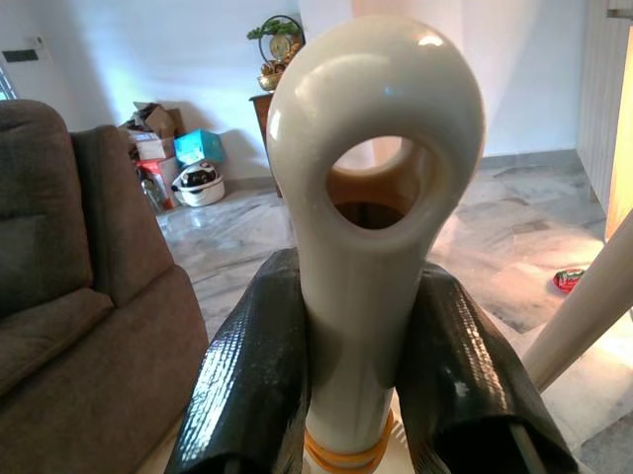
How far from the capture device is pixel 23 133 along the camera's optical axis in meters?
0.747

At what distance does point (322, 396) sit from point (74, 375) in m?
0.850

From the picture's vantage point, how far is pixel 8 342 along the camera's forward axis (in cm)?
71.3

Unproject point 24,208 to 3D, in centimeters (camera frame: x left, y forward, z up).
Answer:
(55.4, 75.2, 4.5)

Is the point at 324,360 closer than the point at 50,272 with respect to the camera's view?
Yes

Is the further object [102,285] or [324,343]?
[102,285]

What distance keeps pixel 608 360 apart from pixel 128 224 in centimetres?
117.6

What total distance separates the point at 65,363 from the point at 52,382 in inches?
1.43

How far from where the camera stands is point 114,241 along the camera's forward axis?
2.763ft

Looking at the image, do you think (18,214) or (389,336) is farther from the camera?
(18,214)

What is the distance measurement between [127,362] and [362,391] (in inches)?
35.12

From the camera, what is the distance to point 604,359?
3.223 feet

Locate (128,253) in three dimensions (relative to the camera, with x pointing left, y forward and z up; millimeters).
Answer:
(411, 861, -44)

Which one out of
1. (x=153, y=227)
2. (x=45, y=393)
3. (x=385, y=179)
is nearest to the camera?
(x=385, y=179)

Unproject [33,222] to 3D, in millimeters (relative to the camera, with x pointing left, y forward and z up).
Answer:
(540, 754, 19)

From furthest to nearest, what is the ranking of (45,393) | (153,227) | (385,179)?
1. (153,227)
2. (45,393)
3. (385,179)

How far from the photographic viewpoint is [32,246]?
29.67 inches

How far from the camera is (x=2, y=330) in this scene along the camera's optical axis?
72.9cm

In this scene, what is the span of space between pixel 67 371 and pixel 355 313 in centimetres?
86.9

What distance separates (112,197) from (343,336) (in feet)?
2.913

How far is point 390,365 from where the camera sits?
0.078 m

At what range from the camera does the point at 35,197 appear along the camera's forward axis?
751 millimetres

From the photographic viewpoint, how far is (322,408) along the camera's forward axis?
86 millimetres
